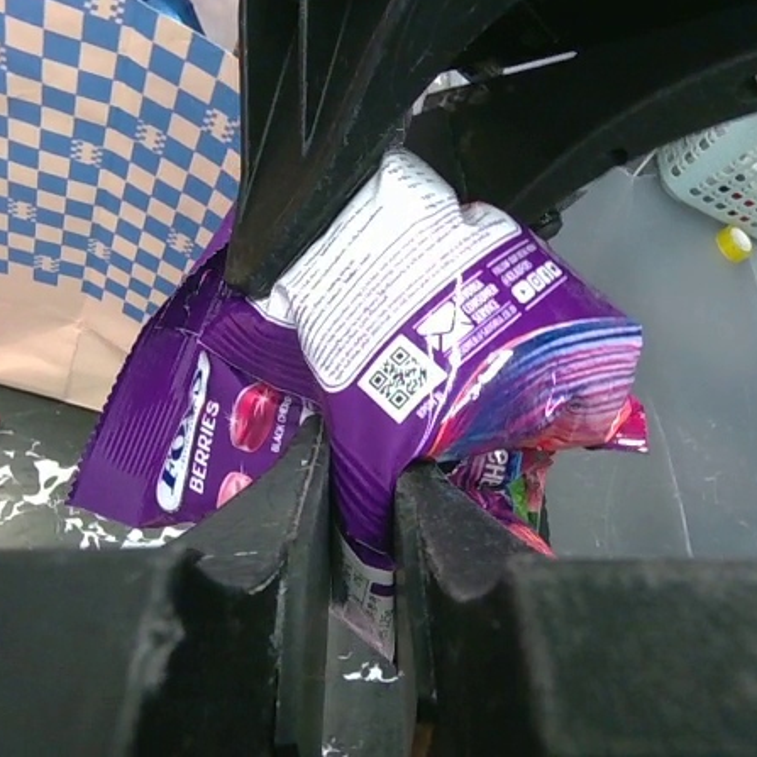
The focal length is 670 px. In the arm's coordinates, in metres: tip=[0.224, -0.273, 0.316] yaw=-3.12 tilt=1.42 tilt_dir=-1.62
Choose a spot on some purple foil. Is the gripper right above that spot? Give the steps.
Purple foil: at (485, 334)
Spot straight below the gripper: (361, 439)
Offset right in the image ≈ 0.004 m
Offset up in the image ≈ 0.005 m
Image right, in the arm's axes = (cos(yaw), sin(yaw)) = (cos(-3.12), sin(-3.12)) = (-1.000, -0.022)
Image up, in the arm's axes = (-sin(yaw), cos(yaw)) = (0.022, -1.000)
Move = offset right × image right + offset up × image up = 0.004 × (-1.000, -0.022) + 0.005 × (0.022, -1.000) = (-0.004, -0.005) m
Goal = tip + move = (0.224, -0.273) + (-0.004, -0.005) = (0.220, -0.278) m
Distance to move = √((-0.004)² + (-0.005)²) = 0.006 m
Lined up (within 0.02 m)? 0.006 < 0.02, so yes
